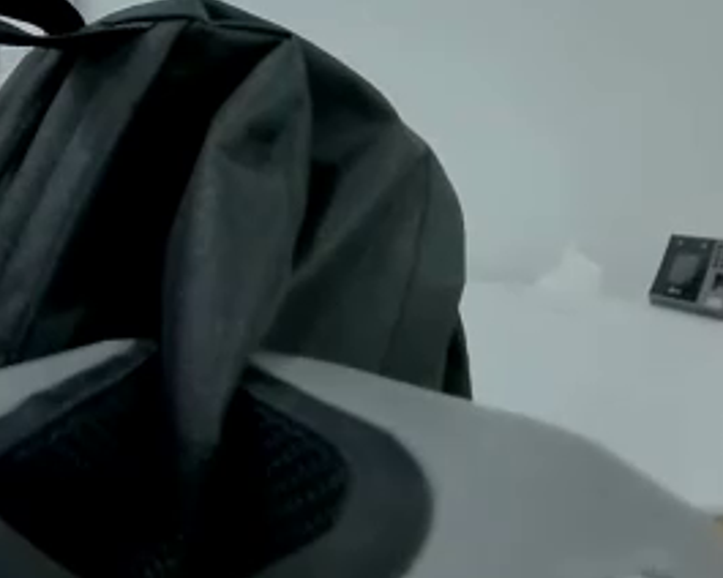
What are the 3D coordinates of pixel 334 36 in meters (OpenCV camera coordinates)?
(-0.025, -0.612, 0.932)

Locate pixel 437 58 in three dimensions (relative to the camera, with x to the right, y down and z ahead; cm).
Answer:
(21.5, -51.2, 92.9)

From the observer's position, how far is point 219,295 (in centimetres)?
10.1

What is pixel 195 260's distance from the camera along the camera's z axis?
0.098 metres

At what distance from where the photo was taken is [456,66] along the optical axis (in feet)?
3.051

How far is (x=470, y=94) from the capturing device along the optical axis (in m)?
0.950

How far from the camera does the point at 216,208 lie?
99mm

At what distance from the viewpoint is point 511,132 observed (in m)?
0.965

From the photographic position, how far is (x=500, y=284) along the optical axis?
3.294 ft

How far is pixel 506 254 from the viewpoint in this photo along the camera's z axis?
3.457 feet

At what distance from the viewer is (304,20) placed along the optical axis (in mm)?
923
